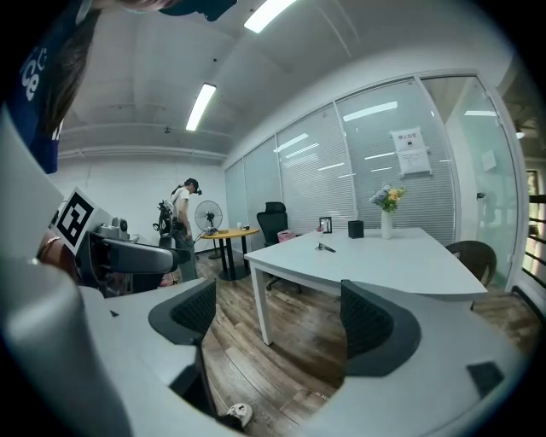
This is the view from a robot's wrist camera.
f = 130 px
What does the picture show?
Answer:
It shows a fisheye view from a gripper camera of an office room with a white table, glass partitions and a person standing in the background.
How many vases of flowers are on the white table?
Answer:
There is one vase of flowers on the white table.
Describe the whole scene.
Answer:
This is a wide fisheye view of an office-like room with a wood-look floor, white walls and glass partitions with blinds. A white table holding a vase of flowers, a picture frame and a dark box-shaped object stands on the right, and gripper parts show in the foreground. In the background, a person in a light top and dark cap stands near a fan and a small round-edged wooden-topped table.
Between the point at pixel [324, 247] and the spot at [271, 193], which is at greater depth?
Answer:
the spot at [271, 193]
